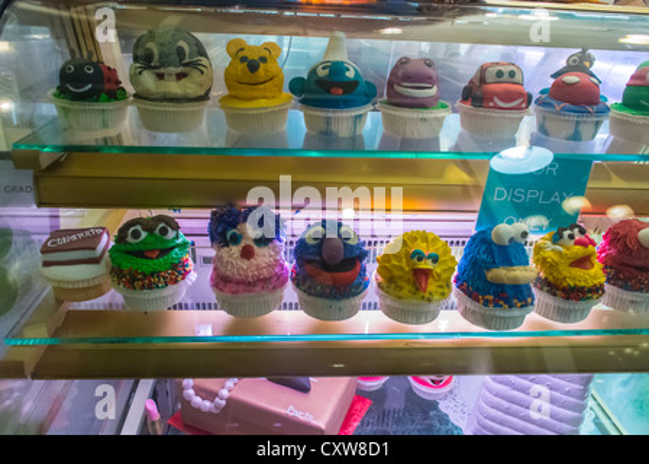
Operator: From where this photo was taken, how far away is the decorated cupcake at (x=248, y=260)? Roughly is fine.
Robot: 74 centimeters
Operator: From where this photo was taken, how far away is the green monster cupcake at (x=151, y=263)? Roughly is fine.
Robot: 75 centimeters
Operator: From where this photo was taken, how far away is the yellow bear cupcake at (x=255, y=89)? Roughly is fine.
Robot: 70 centimeters
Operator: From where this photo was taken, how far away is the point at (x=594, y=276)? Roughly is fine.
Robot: 75 centimeters
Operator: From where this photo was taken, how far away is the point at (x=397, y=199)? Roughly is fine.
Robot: 73 centimeters
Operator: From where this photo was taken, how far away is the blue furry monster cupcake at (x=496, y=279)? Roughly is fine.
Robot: 74 centimeters
